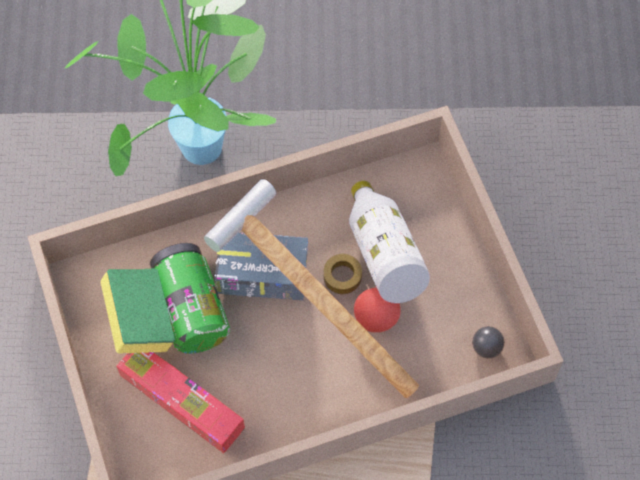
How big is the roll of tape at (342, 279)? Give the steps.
Physical span ≈ 5.5 cm
Endpoints: (342, 254), (342, 293)
Span in pixels = 293 - 254 = 39 px
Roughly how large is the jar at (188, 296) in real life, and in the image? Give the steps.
Physical span ≈ 14.7 cm
Endpoints: (171, 245), (206, 350)
Span in pixels = sqrt((206 - 171)^2 + (350 - 245)^2) = 111 px
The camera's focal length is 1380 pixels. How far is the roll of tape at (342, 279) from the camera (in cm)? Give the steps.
Depth = focal length * physical span / span in pixels = 1380 * 5.5 / 39 = 194.6 cm
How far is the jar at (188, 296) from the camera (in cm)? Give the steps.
Depth = focal length * physical span / span in pixels = 1380 * 14.7 / 111 = 182.8 cm
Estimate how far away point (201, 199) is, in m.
1.888
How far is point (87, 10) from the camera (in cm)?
294.0
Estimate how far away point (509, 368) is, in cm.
183.1
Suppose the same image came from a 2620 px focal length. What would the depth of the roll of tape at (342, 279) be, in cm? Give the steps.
Depth = focal length * physical span / span in pixels = 2620 * 5.5 / 39 = 369.5 cm
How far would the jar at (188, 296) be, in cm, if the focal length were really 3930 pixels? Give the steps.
Depth = focal length * physical span / span in pixels = 3930 * 14.7 / 111 = 520.5 cm
